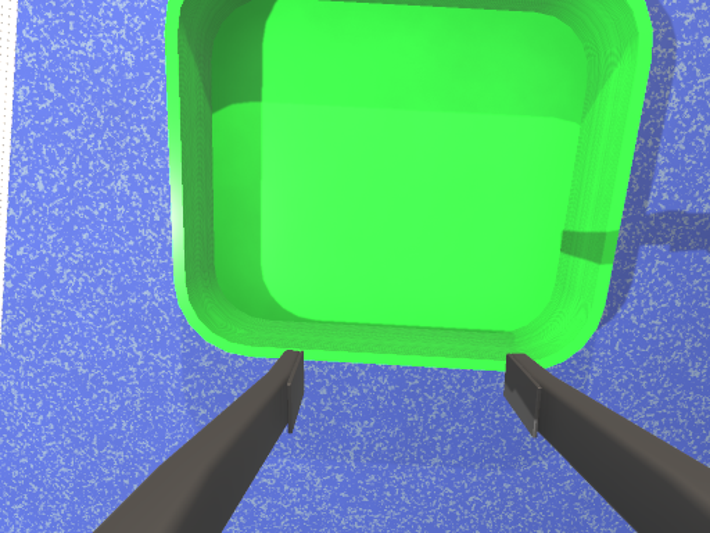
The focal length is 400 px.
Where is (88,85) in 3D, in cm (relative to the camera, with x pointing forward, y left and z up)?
(31.5, 21.0, 14.2)

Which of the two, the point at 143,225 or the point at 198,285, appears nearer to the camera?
the point at 198,285

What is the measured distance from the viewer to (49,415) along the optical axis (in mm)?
374

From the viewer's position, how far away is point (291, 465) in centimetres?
38.1

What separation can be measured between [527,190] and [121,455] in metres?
0.44

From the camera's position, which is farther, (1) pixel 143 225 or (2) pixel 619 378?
(2) pixel 619 378

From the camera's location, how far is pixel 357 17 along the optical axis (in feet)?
0.98

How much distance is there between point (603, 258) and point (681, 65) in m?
0.17

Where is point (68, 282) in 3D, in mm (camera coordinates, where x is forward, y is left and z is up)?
(347, 248, -14)

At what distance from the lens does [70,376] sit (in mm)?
365

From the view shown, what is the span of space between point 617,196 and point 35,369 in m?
0.50

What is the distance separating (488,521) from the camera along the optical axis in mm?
390

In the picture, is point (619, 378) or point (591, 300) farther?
point (619, 378)

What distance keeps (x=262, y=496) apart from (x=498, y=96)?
1.357 feet

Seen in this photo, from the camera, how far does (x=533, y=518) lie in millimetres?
389

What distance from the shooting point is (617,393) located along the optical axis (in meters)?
0.36

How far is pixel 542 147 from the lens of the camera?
0.32 m
